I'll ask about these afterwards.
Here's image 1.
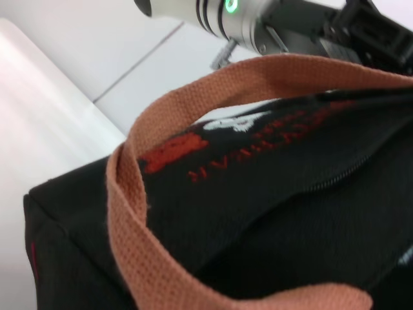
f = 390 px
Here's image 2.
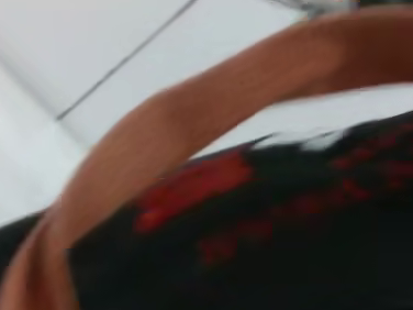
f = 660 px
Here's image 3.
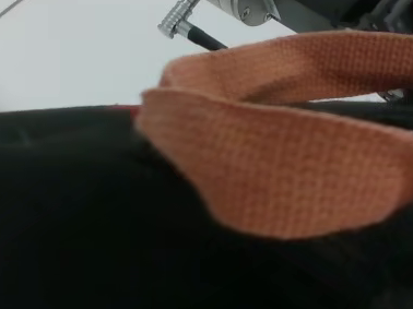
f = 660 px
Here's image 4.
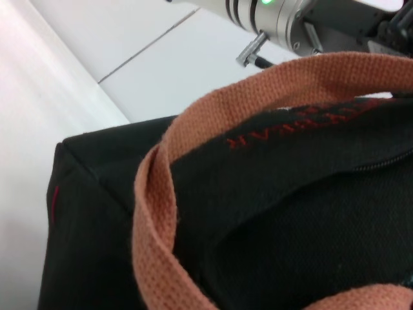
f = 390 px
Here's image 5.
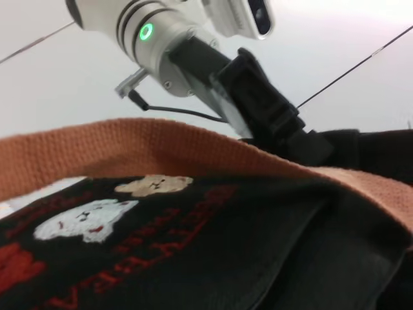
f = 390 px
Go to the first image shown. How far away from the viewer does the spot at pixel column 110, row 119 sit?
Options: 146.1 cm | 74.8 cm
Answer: 74.8 cm
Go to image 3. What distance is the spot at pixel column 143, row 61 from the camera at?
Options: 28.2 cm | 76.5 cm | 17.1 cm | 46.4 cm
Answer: 76.5 cm
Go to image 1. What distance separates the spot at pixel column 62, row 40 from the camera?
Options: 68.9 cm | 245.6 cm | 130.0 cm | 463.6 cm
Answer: 68.9 cm
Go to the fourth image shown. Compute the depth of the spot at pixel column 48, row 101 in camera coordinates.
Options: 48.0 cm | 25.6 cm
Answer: 48.0 cm
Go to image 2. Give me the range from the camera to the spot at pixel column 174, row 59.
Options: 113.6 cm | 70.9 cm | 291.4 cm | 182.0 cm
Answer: 70.9 cm
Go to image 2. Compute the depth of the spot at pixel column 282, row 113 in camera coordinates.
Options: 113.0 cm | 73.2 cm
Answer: 73.2 cm
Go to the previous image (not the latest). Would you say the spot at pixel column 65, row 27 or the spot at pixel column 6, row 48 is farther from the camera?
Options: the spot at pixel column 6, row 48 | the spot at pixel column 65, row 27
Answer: the spot at pixel column 65, row 27
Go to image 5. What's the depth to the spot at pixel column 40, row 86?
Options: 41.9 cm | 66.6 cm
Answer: 66.6 cm
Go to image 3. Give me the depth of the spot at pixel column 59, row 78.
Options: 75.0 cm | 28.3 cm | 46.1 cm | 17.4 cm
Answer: 75.0 cm
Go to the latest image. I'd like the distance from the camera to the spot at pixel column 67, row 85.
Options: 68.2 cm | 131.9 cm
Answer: 68.2 cm
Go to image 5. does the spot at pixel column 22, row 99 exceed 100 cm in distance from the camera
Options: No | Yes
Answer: No
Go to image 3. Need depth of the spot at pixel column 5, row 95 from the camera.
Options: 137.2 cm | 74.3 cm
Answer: 74.3 cm
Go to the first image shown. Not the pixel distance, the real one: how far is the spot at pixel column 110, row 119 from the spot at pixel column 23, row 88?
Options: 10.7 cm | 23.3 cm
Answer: 23.3 cm
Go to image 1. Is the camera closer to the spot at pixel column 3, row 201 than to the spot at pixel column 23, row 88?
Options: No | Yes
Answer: Yes
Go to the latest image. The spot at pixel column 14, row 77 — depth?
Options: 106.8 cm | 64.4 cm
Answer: 64.4 cm
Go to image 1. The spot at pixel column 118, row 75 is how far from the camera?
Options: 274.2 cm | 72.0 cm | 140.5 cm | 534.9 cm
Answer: 72.0 cm
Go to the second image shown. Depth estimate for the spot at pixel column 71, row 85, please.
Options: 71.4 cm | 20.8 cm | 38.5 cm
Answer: 71.4 cm
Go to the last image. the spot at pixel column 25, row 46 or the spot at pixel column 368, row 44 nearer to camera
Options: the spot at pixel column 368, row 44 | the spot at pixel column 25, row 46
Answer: the spot at pixel column 25, row 46
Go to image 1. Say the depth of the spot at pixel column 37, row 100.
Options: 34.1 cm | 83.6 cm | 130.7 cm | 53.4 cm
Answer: 53.4 cm
